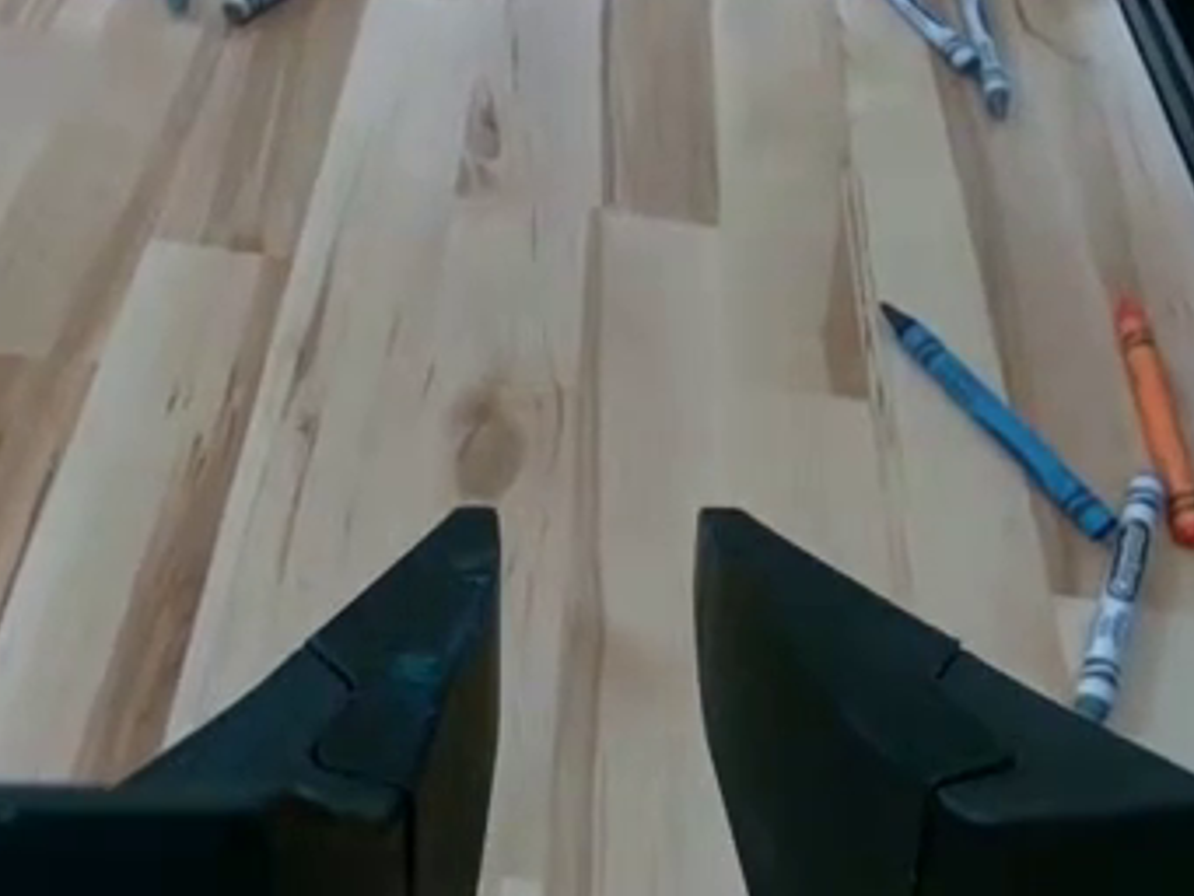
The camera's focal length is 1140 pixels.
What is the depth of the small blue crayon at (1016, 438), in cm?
33.0
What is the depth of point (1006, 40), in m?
0.46
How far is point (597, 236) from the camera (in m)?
0.36
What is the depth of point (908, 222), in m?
0.39
